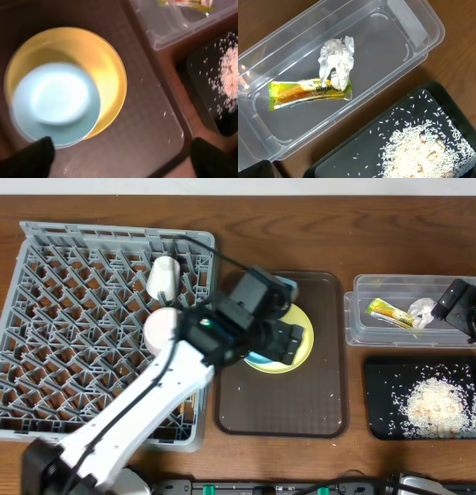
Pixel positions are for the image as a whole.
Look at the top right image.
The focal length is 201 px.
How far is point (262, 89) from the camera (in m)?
0.34
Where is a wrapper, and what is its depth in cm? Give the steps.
Position in the image: (307, 91)
Edge pixels: (269, 96), (351, 89)
Apparent span = √((351 − 269)² + (96 − 89)²) = 82 px
Actual span ≈ 13.1 cm
Depth = focal length × actual span ÷ apparent span = 201 × 13.1 ÷ 82 = 32.1 cm
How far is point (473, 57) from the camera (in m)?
0.36
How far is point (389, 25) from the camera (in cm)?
35.5
